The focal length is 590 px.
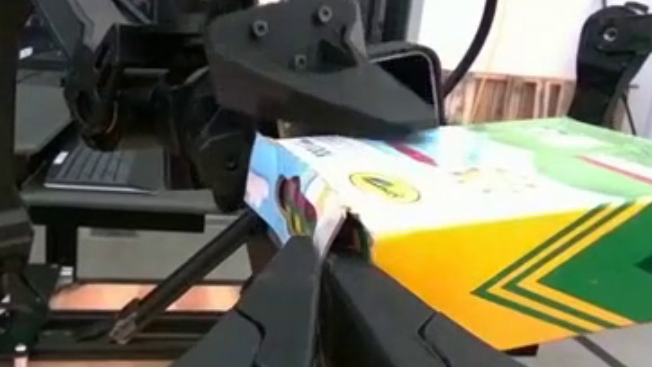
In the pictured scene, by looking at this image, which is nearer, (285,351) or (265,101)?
(285,351)

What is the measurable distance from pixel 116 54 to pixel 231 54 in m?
0.14

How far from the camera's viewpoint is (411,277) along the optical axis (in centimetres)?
11.2

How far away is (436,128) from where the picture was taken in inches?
6.90

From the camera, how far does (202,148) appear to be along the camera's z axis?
235 mm

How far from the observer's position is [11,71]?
493mm

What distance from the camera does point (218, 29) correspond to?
19.1 centimetres

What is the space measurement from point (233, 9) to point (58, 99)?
3.987 feet

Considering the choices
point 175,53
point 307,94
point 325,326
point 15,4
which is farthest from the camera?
point 15,4

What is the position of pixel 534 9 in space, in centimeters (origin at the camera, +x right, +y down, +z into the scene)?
(99.7, -84.6, 292.0)

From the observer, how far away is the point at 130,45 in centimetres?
29.4

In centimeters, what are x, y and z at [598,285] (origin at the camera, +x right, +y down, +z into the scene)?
(5.7, 2.1, 13.0)

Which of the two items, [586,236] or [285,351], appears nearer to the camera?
[285,351]

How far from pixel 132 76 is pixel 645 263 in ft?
0.82

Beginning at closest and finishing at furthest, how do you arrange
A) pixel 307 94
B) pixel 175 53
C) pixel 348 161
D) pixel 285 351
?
pixel 285 351 < pixel 348 161 < pixel 307 94 < pixel 175 53

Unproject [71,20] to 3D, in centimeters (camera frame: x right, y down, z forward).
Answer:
(-16.5, -10.5, 35.6)

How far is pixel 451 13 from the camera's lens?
9.092 feet

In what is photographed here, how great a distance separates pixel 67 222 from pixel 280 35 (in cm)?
82.3

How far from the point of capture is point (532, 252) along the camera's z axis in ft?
0.40

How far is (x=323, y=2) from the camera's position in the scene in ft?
0.66

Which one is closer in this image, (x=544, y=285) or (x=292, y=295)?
(x=292, y=295)

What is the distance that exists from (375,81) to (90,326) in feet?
1.82
